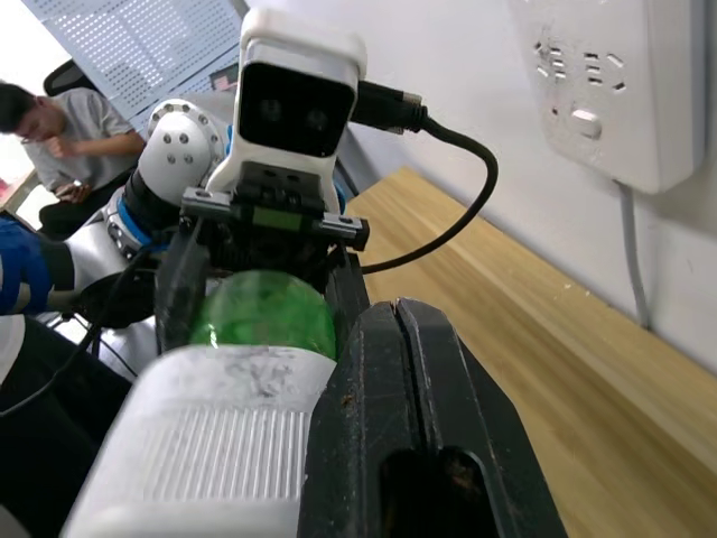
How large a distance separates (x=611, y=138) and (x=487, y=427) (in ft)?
0.722

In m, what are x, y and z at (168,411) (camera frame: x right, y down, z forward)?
(-0.038, 0.029, 0.088)

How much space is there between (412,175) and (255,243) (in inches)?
22.11

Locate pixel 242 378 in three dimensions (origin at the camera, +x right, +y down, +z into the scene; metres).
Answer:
(-0.026, 0.024, 0.097)

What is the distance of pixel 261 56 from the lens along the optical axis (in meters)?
0.144

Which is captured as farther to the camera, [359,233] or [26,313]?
[26,313]

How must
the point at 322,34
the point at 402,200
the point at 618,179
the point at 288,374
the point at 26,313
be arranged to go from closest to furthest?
the point at 288,374
the point at 322,34
the point at 618,179
the point at 26,313
the point at 402,200

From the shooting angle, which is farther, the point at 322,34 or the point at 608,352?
the point at 608,352

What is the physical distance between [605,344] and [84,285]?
0.413 m

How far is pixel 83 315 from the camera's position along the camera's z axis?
1.076 ft

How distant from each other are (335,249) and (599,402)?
0.272m

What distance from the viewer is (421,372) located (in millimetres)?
68

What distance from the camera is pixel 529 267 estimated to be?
45.8cm

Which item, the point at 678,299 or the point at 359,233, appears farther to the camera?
the point at 678,299

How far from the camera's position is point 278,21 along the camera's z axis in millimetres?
146

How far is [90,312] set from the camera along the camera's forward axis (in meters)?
0.324

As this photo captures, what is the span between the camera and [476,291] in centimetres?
46.6

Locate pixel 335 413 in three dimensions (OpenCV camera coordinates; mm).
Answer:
(-3, 21, 65)

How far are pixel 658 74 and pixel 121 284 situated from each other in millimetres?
334

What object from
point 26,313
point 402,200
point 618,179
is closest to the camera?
point 618,179

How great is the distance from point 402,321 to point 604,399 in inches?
12.82

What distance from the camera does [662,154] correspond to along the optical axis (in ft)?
0.673

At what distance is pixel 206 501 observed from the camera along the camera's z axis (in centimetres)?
7.2
